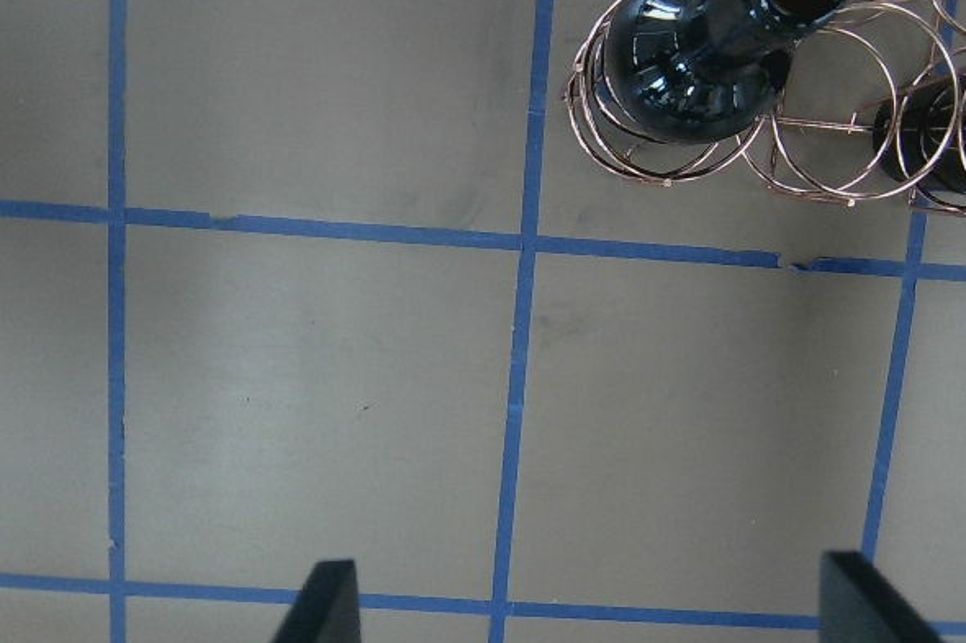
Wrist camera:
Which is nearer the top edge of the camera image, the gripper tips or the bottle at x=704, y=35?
the bottle at x=704, y=35

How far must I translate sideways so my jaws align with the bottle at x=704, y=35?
right: 0.045 metres

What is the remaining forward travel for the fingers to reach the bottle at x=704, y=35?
approximately 0.099 metres

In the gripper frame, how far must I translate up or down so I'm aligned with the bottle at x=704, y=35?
up: 0.134 metres

